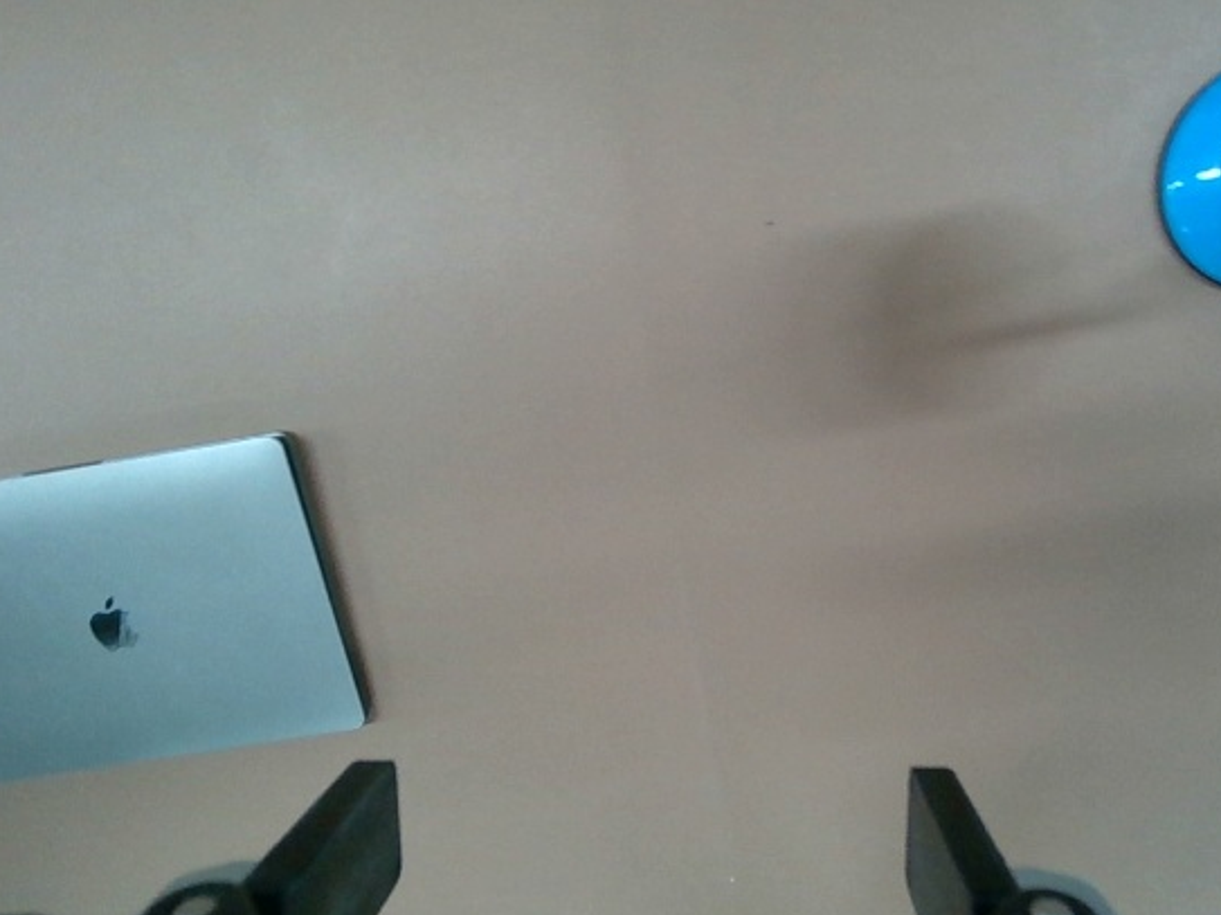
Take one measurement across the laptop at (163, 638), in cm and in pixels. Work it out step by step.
Physical span ≈ 21.3 cm
Endpoints: (137, 456), (181, 754)
Span in the image = √((181 - 137)² + (754 - 456)²) = 301 px
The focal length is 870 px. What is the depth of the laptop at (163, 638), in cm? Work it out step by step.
Depth = focal length · physical span / span in the image = 870 · 21.3 / 301 = 61.6 cm
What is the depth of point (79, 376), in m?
0.558
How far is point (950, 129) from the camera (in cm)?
52.6
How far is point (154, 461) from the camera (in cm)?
56.3
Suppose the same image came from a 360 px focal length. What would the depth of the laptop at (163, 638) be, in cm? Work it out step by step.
Depth = focal length · physical span / span in the image = 360 · 21.3 / 301 = 25.5 cm
